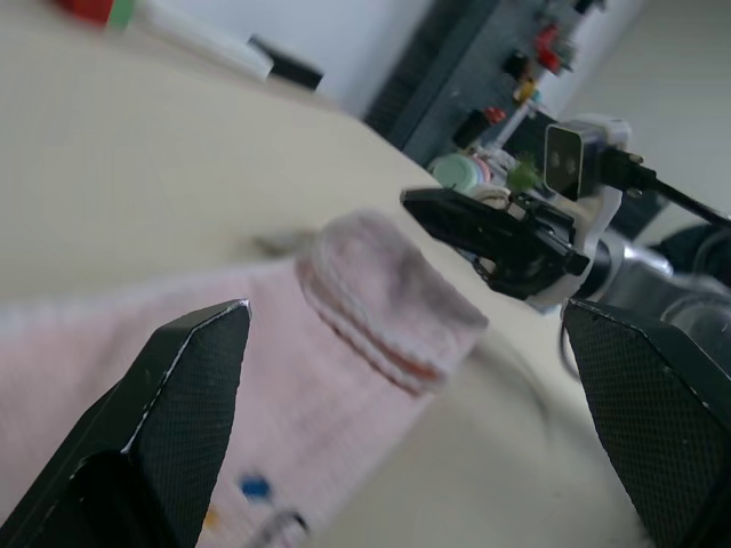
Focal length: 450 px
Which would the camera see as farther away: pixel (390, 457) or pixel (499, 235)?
pixel (499, 235)
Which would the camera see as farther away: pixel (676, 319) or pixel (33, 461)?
pixel (676, 319)
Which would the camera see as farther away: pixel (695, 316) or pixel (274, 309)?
pixel (695, 316)
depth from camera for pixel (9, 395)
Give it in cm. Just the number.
13.1
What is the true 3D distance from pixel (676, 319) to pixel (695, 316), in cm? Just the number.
1.0
